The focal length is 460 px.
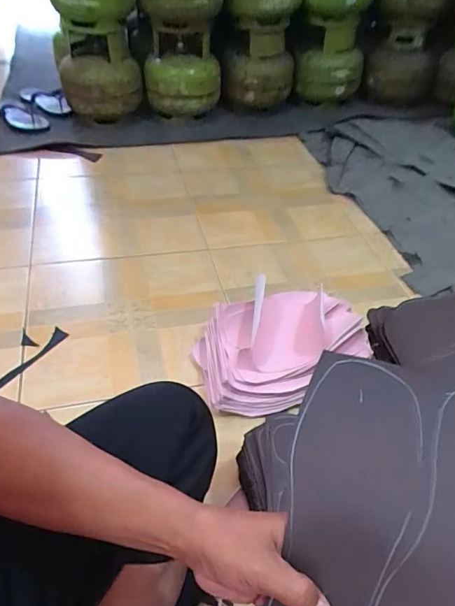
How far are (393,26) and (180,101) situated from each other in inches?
30.49

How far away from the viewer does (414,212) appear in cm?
123.7

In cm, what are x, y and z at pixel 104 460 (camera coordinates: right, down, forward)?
(-10.2, 13.1, 37.2)

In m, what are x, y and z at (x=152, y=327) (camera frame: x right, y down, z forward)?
(-0.147, 0.050, 0.905)

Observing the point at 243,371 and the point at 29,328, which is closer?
the point at 243,371

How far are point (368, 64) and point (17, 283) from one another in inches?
53.70

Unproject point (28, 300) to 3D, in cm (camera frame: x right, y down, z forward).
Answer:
(-41.1, -0.3, 95.4)

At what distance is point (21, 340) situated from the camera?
855mm

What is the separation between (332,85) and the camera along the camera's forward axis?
1.700 meters

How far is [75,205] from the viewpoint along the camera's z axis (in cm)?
122.9

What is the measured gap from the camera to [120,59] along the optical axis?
1.542 metres

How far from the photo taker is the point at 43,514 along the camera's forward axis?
1.153ft

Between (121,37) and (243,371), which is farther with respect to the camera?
(121,37)

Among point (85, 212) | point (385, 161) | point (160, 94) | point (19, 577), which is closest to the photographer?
point (19, 577)

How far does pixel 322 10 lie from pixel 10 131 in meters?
1.057

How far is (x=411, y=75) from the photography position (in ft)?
5.957

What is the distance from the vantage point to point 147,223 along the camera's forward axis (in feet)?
3.897

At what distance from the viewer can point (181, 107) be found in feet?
5.239

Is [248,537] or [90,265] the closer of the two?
[248,537]

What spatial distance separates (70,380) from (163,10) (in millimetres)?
1310

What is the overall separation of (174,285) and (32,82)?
1.252m

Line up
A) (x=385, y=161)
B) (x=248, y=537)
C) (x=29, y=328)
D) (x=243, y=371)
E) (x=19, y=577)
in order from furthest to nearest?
(x=385, y=161), (x=29, y=328), (x=243, y=371), (x=19, y=577), (x=248, y=537)

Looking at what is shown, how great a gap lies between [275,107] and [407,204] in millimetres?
694
